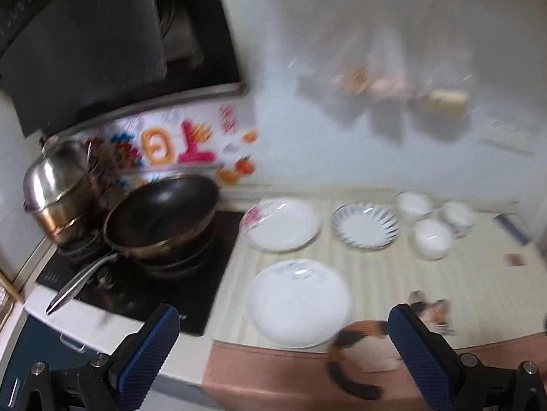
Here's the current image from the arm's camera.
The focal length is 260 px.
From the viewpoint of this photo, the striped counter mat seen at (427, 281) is 52 centimeters away.
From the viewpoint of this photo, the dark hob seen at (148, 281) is 56 centimeters away.
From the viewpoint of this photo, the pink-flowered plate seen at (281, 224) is 68 centimeters away.
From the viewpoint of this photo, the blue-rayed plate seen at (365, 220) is 67 centimeters away.
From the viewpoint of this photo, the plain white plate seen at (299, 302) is 51 centimeters away.
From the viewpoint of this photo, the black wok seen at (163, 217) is 62 centimeters away.
